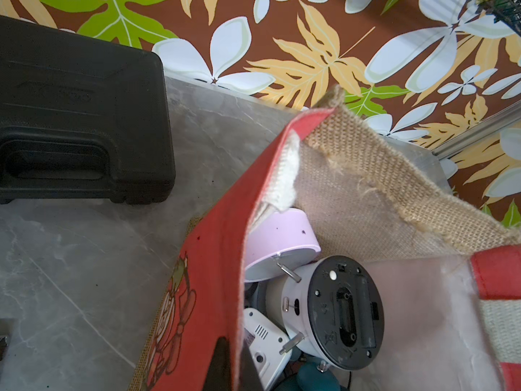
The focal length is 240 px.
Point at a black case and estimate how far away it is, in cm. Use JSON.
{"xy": [27, 111], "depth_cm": 23.5}
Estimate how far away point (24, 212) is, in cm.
26.2
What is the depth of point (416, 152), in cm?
68.6
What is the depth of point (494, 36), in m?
0.434
